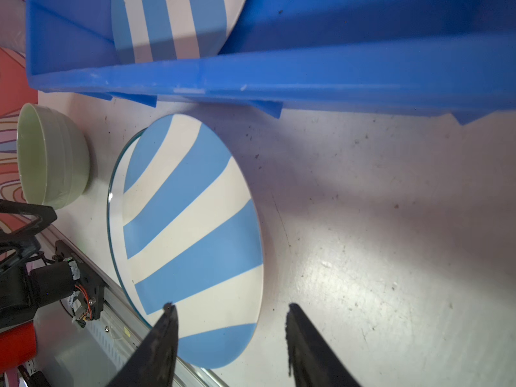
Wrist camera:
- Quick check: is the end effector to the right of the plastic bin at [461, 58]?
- no
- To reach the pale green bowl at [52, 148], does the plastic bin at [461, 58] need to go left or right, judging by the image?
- left
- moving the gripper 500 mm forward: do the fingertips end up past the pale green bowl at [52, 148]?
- yes
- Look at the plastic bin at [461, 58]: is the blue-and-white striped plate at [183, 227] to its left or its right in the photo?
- left
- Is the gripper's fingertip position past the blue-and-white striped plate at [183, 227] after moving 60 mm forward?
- no
